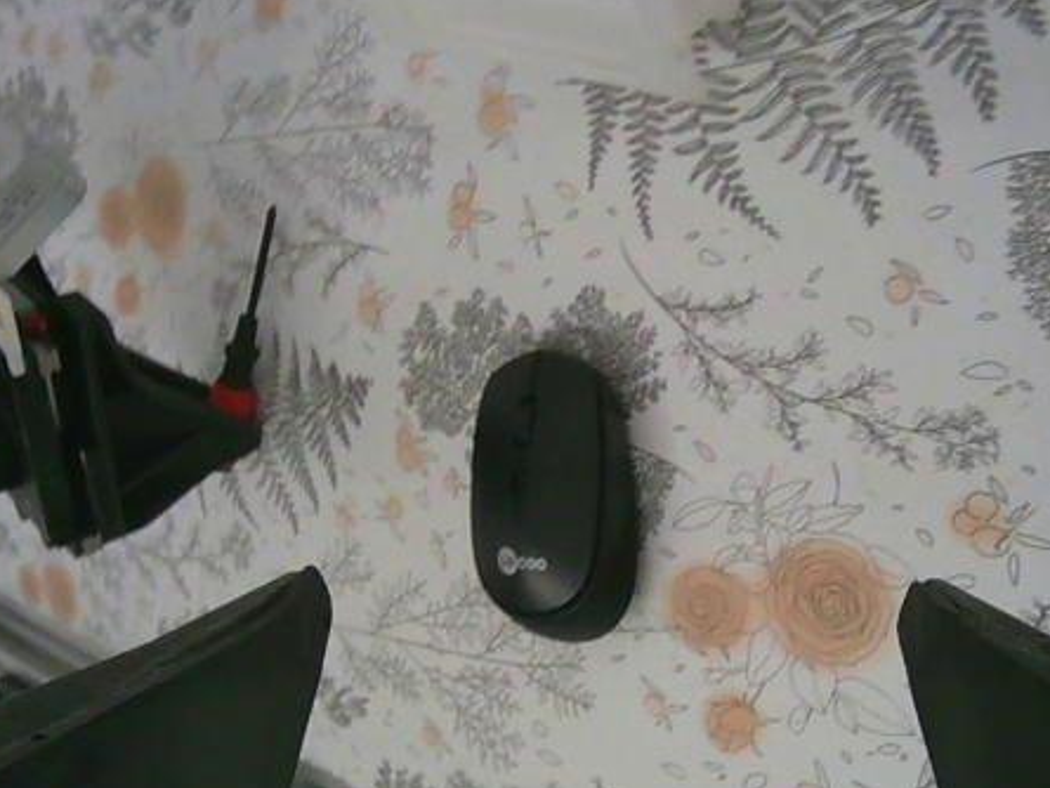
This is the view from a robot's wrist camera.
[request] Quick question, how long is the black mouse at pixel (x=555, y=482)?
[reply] around 0.093 metres
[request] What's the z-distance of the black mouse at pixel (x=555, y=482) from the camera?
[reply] around 0.294 metres
